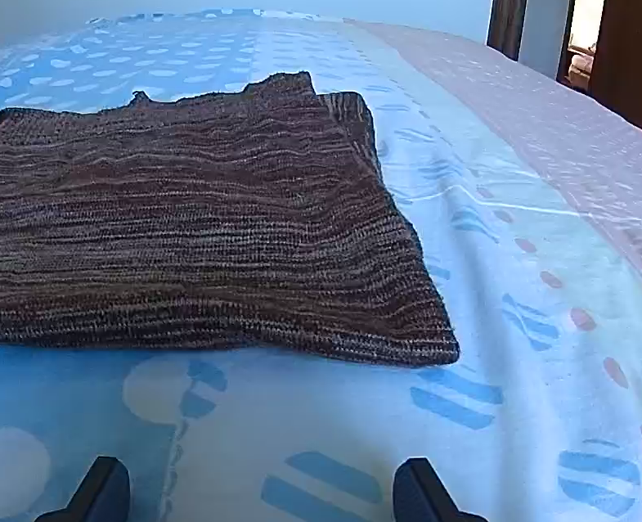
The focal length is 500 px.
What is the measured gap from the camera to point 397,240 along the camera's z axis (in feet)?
0.625

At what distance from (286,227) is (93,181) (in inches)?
3.95

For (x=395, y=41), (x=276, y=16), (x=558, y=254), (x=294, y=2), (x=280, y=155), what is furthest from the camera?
(x=294, y=2)

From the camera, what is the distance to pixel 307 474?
0.120m

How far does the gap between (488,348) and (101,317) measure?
132mm

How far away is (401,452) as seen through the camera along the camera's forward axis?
130mm

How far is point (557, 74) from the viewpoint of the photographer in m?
3.885

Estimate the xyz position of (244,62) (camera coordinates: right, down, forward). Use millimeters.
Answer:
(-83, -236, 556)

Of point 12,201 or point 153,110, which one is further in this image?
point 153,110

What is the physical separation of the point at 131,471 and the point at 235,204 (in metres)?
0.138

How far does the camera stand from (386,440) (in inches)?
5.22

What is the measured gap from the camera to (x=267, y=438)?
12.8cm

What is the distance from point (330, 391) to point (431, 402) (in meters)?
0.031

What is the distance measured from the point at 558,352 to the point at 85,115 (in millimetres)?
321

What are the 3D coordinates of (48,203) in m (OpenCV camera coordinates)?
(-0.124, -0.030, 0.207)

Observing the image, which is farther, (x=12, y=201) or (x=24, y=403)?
(x=12, y=201)

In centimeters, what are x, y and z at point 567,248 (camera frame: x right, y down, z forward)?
(13.5, -1.1, 25.2)

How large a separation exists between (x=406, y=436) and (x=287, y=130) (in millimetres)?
212

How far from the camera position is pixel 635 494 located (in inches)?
4.76

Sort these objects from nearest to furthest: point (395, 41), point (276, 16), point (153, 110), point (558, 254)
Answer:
point (558, 254) → point (153, 110) → point (395, 41) → point (276, 16)

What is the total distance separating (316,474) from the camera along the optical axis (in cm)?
12.0

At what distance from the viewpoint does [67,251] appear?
189mm

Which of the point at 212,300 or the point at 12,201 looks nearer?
the point at 212,300
